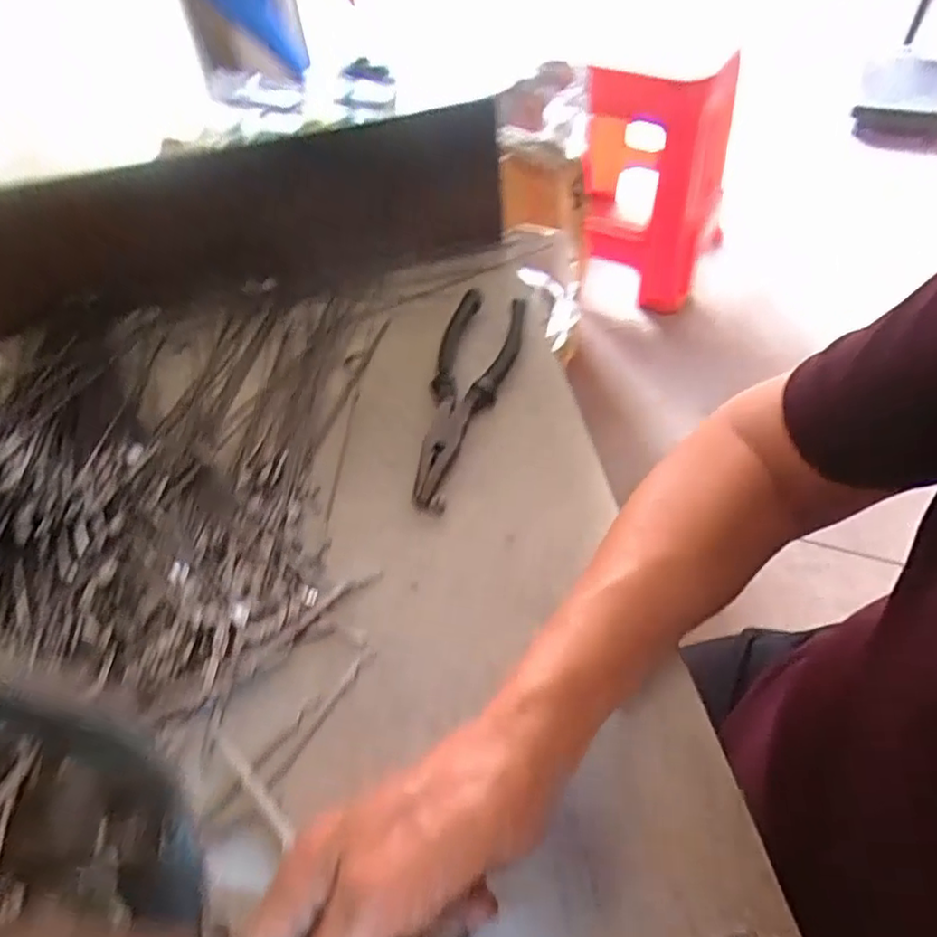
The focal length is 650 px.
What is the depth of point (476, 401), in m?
0.434
